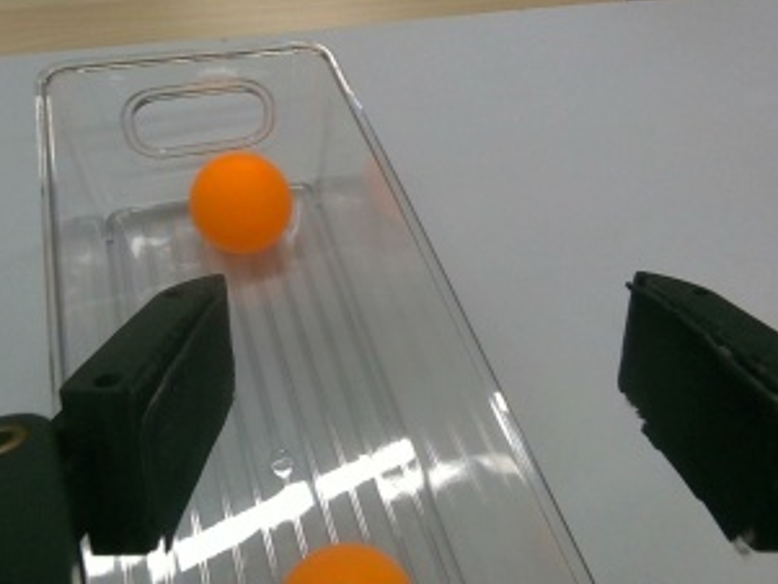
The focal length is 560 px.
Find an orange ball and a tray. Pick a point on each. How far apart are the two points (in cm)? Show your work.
Orange ball: at (241, 195), depth ≈ 21.6 cm
Tray: at (370, 453), depth ≈ 20.2 cm
Offset across the image ≈ 10.7 cm
Depth offset = 21.6 - 20.2 = 1.4 cm
Straight-line distance = √(offset across the image² + depth offset²) = √(10.7² + 1.4²) = 10.8 cm
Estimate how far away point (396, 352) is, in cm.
22.6
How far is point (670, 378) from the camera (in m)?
0.082
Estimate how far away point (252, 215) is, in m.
0.219
